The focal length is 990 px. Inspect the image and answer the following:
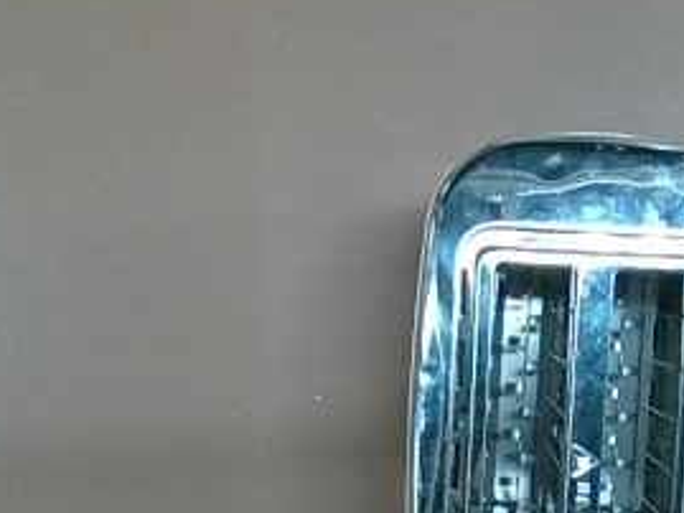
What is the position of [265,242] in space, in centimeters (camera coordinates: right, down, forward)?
(-4.5, -0.7, 62.1)

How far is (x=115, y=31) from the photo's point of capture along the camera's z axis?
64.0 centimetres

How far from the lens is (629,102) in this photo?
0.59 meters

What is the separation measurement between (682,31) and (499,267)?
0.26 metres

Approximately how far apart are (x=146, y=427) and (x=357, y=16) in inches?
11.22

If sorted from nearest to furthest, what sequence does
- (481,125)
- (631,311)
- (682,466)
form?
(682,466)
(631,311)
(481,125)

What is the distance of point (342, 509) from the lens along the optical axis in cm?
60.7

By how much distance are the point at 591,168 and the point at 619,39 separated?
0.21 metres

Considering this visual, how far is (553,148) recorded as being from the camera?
42.4cm

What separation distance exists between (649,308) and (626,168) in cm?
6.8

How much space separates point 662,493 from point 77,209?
1.294 feet

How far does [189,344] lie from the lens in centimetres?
62.5

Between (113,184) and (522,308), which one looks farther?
(113,184)

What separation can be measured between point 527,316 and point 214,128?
251 millimetres

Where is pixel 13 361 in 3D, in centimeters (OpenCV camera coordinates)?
(-20.3, 6.8, 63.9)

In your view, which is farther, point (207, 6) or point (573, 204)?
point (207, 6)

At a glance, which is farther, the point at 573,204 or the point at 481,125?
the point at 481,125

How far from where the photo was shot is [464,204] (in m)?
0.42

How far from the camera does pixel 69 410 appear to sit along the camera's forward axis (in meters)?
0.63

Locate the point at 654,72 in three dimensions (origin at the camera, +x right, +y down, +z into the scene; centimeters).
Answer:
(18.9, -11.1, 59.4)

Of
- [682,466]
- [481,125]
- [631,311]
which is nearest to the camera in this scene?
[682,466]

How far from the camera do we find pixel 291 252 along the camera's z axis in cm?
61.9

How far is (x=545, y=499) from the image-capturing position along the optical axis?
0.45 metres
